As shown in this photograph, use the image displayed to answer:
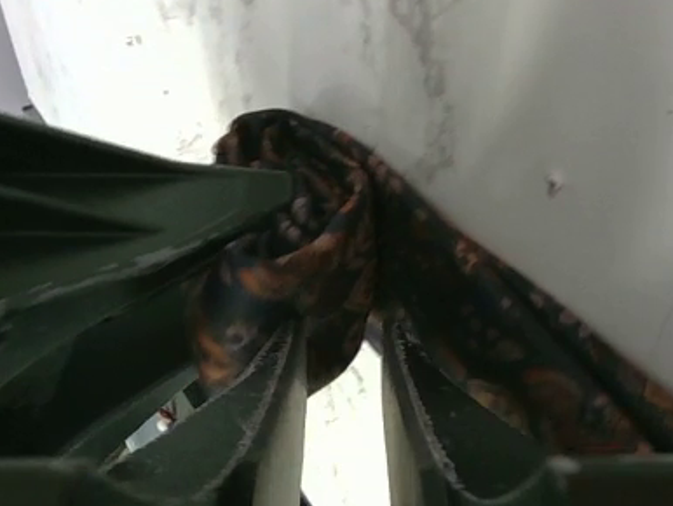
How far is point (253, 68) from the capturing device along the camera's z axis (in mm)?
202

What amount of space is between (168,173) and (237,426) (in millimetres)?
87

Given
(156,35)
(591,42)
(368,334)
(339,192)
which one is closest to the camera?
(591,42)

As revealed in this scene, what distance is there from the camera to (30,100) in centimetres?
67.0

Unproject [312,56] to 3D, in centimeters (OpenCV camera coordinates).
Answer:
(-0.6, -4.9, 17.1)

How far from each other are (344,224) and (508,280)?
37mm

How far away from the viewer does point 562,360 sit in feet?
0.418

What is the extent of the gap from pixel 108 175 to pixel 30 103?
57.9 cm

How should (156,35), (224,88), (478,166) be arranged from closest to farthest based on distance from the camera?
(478,166) < (224,88) < (156,35)

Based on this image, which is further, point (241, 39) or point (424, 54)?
point (241, 39)

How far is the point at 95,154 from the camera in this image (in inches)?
6.38

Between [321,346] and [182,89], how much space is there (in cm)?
14.8

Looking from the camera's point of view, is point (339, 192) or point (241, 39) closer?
point (339, 192)

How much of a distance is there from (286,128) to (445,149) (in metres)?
0.055

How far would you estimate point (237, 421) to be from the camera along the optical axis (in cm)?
9.4

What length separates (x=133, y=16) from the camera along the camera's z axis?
0.279 metres

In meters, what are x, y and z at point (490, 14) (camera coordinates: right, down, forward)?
(0.027, -0.041, 0.116)

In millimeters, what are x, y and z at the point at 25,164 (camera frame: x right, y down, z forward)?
(-73, -21, 161)

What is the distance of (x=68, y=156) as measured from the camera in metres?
0.162

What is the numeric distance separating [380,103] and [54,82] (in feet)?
1.293

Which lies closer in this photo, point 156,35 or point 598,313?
point 598,313

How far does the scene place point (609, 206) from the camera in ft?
0.359

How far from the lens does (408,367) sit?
128 millimetres
